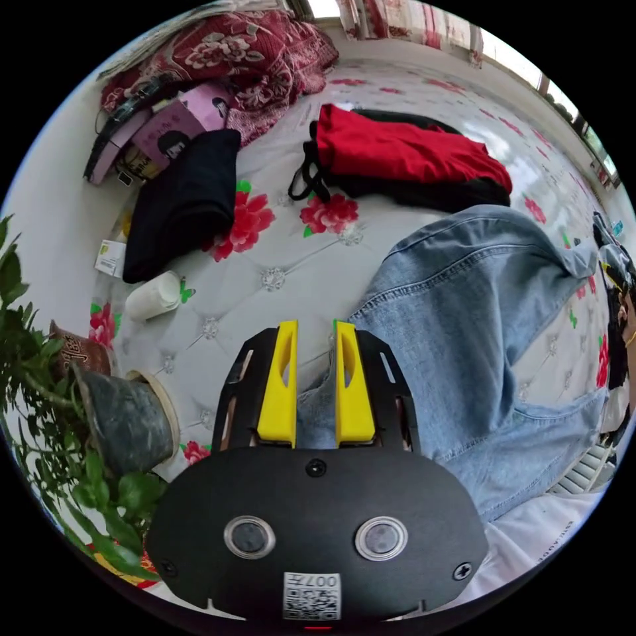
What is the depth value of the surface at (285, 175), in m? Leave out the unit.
0.241

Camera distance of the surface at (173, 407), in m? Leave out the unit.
0.230

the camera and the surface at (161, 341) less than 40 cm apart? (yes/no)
yes

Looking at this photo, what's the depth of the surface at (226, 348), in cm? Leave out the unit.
22.0

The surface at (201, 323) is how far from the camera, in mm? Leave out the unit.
232

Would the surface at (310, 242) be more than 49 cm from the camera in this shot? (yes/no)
no

